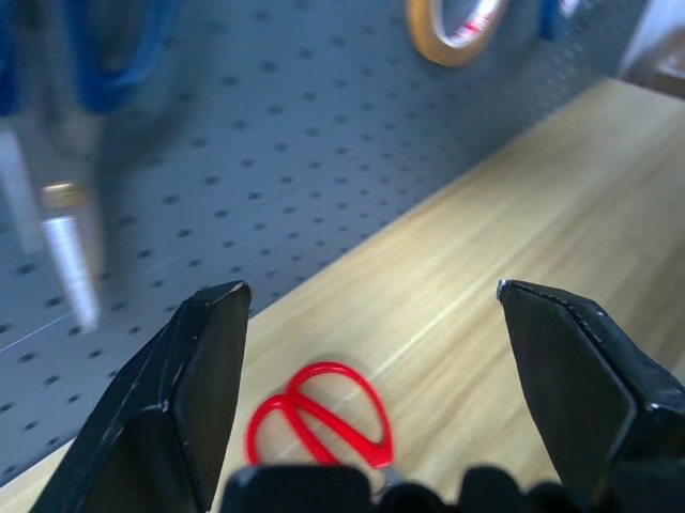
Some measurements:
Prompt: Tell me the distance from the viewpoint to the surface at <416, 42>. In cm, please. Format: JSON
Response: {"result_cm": 28.1}

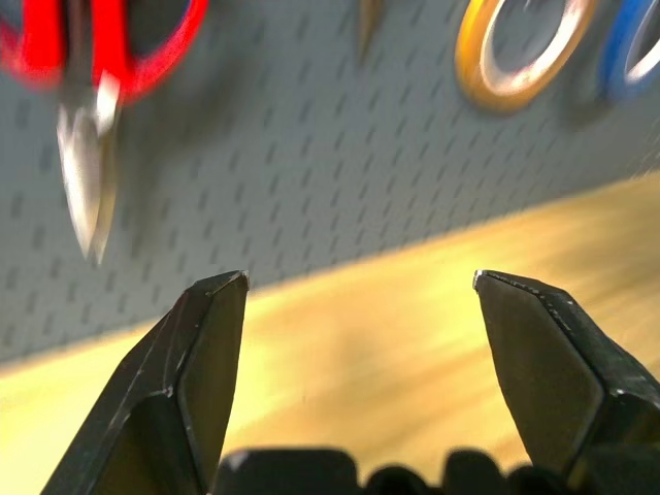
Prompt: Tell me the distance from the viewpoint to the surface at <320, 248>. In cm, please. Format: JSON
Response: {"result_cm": 33.0}

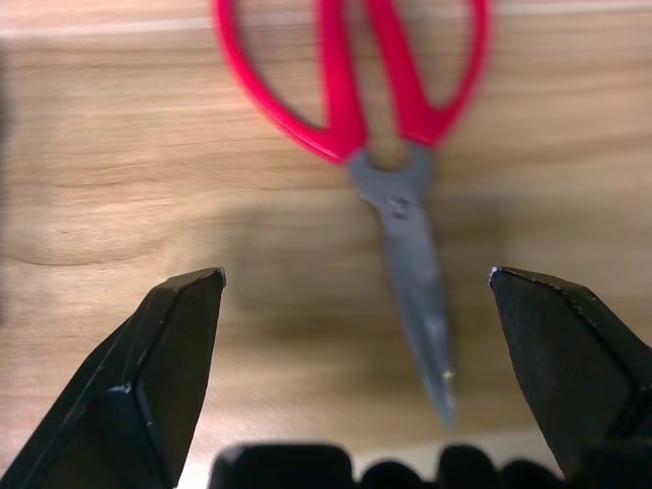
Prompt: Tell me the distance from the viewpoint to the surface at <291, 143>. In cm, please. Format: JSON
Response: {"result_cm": 13.1}

